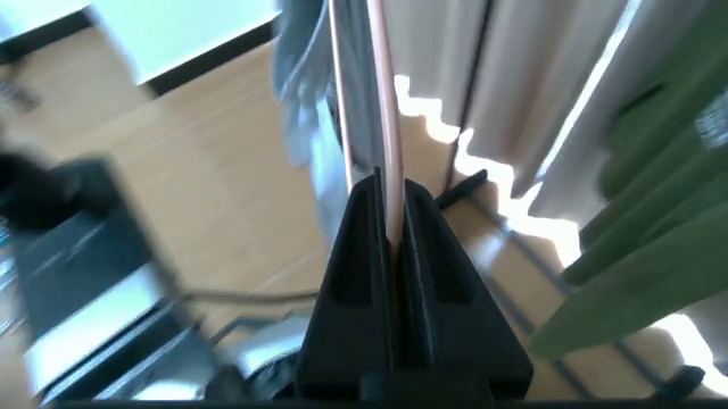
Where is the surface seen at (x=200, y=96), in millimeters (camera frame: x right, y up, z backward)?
(-714, 491, -1634)

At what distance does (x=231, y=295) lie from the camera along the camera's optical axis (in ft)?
3.810

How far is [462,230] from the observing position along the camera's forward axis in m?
1.147

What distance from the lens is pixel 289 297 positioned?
1132 mm

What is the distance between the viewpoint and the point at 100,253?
16.07 inches

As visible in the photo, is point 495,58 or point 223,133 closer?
point 495,58

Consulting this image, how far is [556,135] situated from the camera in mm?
894

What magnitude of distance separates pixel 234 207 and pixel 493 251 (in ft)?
2.892

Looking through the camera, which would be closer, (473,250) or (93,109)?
(473,250)

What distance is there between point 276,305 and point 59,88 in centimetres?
167.9

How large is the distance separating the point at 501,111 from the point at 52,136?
1893mm

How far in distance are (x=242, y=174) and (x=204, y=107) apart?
437 millimetres

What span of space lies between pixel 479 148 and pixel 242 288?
878 millimetres

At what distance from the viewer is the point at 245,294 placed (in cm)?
115.8

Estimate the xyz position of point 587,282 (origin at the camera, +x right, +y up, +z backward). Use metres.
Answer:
(0.327, -0.110, -0.537)

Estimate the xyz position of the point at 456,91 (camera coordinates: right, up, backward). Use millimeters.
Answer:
(282, 346, -1110)

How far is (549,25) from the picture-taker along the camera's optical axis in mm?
717

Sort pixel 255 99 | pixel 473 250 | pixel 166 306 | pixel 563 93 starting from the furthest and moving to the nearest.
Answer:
pixel 255 99
pixel 473 250
pixel 563 93
pixel 166 306

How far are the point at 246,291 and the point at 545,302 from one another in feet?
2.870

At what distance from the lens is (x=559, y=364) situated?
36.88 inches

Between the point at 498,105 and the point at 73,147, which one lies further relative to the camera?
the point at 73,147

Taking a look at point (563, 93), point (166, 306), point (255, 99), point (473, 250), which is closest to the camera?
point (166, 306)

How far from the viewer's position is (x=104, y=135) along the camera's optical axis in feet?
5.285
